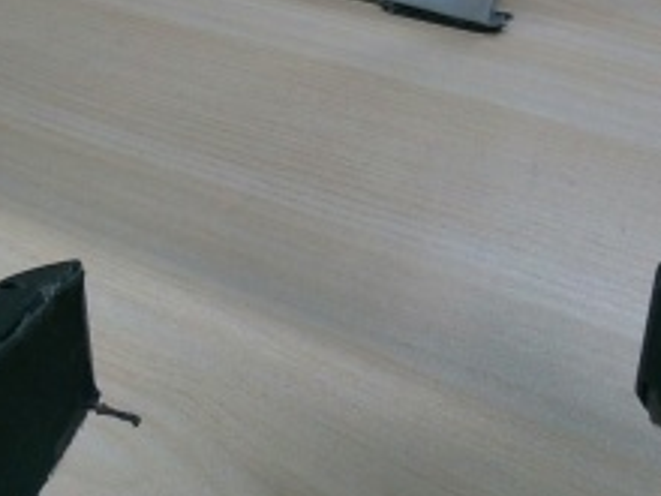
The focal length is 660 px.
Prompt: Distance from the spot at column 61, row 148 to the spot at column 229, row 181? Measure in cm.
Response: 5.6 cm.

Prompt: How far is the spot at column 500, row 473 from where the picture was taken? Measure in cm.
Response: 14.2 cm.

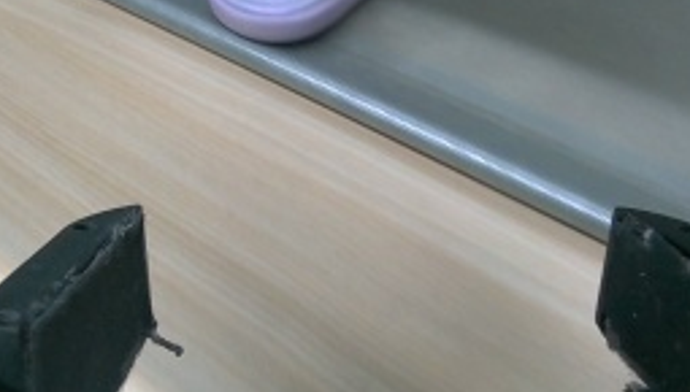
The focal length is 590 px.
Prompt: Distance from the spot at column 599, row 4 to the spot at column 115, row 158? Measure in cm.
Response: 19.3 cm.

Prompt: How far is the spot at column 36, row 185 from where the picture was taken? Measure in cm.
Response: 20.8 cm.

